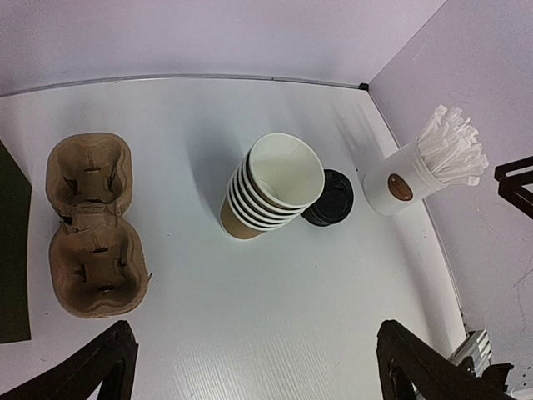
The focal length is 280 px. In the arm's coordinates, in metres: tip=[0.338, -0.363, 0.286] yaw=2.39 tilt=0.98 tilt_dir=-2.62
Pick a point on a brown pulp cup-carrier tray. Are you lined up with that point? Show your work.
Brown pulp cup-carrier tray: pixel (91, 224)
Going straight down, the gripper lands at: (170, 328)
Gap right in the picture ≈ -0.106 m
Gap up in the picture ≈ 0.096 m
Picture right, in the arm's axes = (cos(yaw), sin(yaw)) = (cos(2.39), sin(2.39)) = (-0.731, 0.683)
Picture up, in the arm's axes = (-sin(yaw), cos(yaw)) = (-0.683, -0.731)
Move = gap right * picture right + gap up * picture up = -0.106 * (-0.731, 0.683) + 0.096 * (-0.683, -0.731) = (0.012, -0.143) m
Target = tip + move = (0.338, -0.363) + (0.012, -0.143) = (0.350, -0.506) m
Length of the move = sqrt(0.012^2 + (-0.143)^2) = 0.144 m
Lined up (within 0.02 m)? 0.144 >= 0.02, so no
